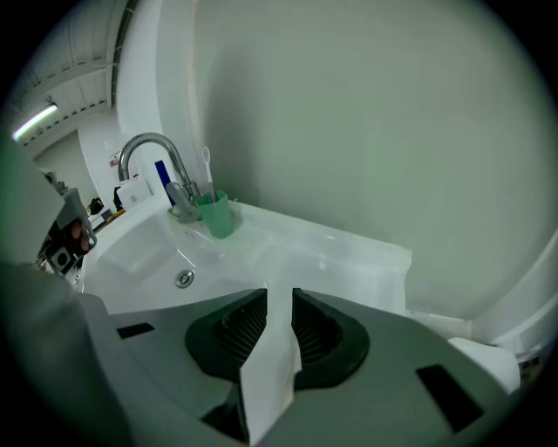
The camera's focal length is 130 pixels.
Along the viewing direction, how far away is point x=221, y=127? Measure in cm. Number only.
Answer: 38.8
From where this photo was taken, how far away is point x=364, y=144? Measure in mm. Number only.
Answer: 230
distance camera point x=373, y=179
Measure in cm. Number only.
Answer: 25.8
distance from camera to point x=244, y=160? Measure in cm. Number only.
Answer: 41.8
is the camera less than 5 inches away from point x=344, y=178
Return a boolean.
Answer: False
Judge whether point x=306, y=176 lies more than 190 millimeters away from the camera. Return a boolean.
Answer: True
